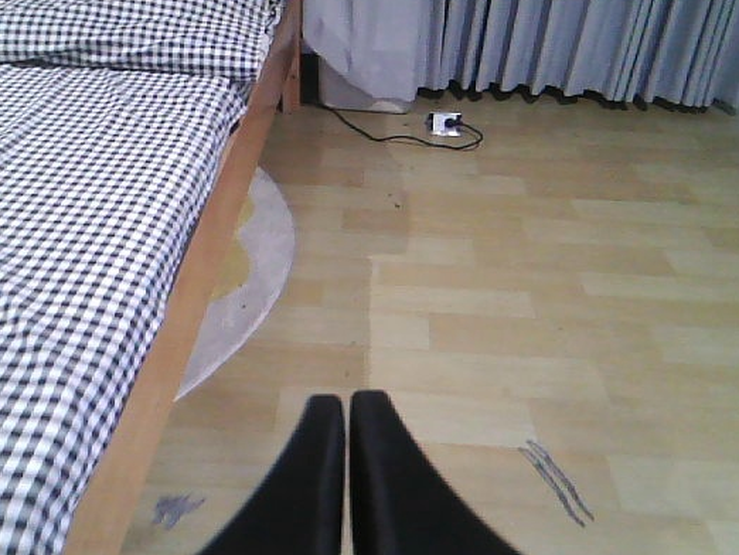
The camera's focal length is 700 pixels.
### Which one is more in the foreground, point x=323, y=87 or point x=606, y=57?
Point x=323, y=87

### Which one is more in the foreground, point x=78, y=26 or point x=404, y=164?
Point x=78, y=26

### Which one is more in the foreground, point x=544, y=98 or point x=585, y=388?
Point x=585, y=388

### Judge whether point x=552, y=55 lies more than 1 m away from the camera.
Yes

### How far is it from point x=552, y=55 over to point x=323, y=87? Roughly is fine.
Approximately 0.9 m

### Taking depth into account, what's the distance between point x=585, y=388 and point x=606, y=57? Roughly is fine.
Approximately 1.7 m

